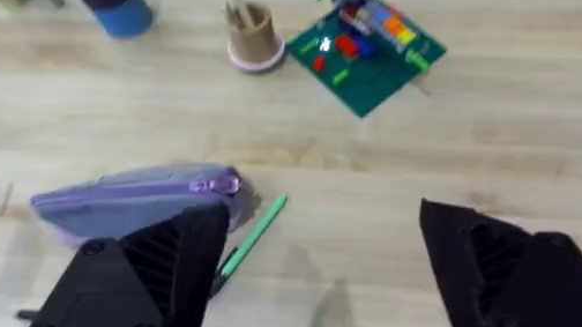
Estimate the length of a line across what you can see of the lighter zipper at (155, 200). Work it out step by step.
Real span ~ 22.8 cm
Edge pixels: (34, 211), (248, 193)
Span in pixels = sqrt((248 - 34)**2 + (211 - 193)**2) = 215 px
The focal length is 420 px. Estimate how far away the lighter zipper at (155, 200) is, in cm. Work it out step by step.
Distance from the camera = focal length * real span / span in pixels = 420 * 22.8 / 215 = 44.5 cm
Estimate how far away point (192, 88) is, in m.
0.579
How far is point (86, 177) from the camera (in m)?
0.537
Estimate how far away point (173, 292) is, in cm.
12.6
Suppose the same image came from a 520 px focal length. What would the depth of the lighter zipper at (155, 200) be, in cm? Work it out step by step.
Distance from the camera = focal length * real span / span in pixels = 520 * 22.8 / 215 = 55.1 cm
